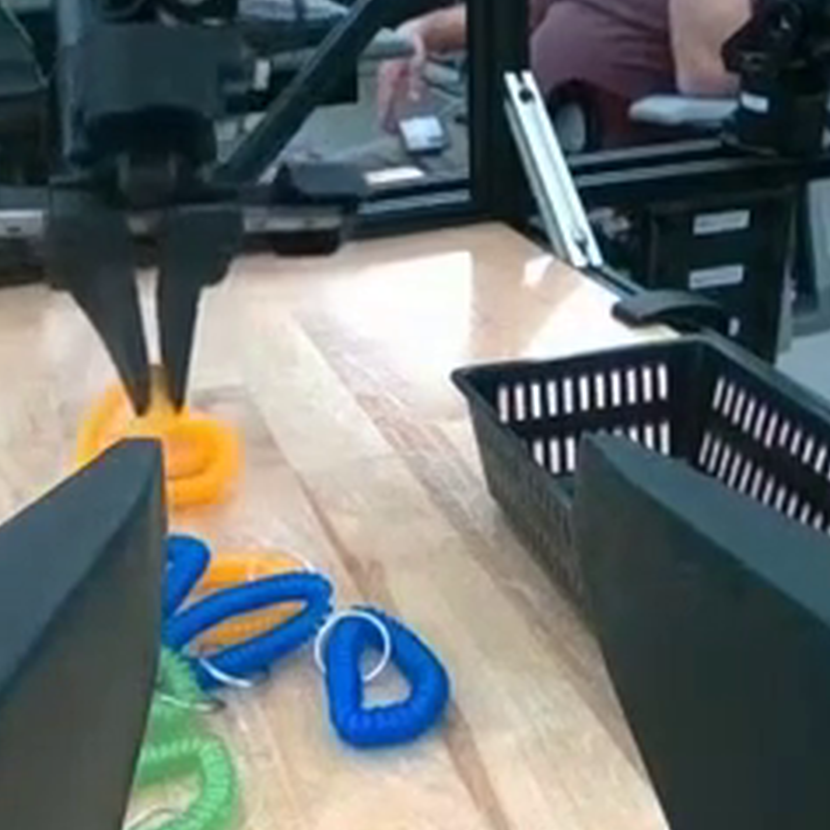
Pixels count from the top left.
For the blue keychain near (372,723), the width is 35 millimeters.
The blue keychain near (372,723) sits 331 millimeters from the camera.
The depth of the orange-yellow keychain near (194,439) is 484 millimeters.
